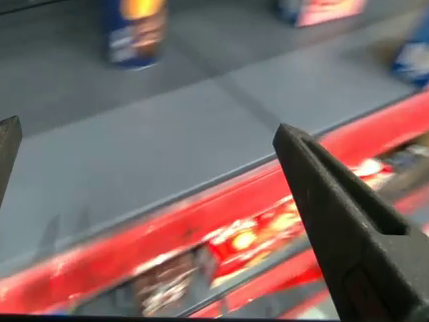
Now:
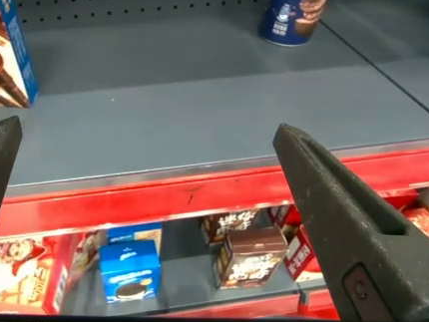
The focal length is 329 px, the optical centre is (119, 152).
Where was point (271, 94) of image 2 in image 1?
[121, 134]
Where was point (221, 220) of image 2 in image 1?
hidden
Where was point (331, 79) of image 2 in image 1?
[183, 101]
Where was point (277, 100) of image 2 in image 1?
[127, 140]
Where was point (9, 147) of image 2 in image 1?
on the gripper
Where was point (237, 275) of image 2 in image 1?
[156, 303]
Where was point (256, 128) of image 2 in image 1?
[104, 183]
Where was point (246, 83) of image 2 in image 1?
[94, 125]
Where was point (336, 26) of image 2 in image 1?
[186, 37]
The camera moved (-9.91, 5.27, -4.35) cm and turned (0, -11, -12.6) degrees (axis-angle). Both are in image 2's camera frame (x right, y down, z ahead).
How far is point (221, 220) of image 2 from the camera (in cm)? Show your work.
Same point in image 1: hidden, so can't triangulate
Estimated depth ~ 59.5 cm
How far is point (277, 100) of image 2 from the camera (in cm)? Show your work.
Same point in image 1: (127, 140)
Lens distortion: small
With the camera's turn undone = (127, 140) rotated by (0, 11, 12.6) degrees = (193, 149)
Parallax in x = 193 - 277 = -84 px
Pixels from centre = 193 - 119 = 74 px
Depth = (focal length * move right - pixels from centre * move ahead) / parallax = (329 * (-9.91) - 74 * (-4.35)) / (-84) = (-3260.39 - (-321.9)) / (-84) = -2938.49 / (-84) = 35.0 cm
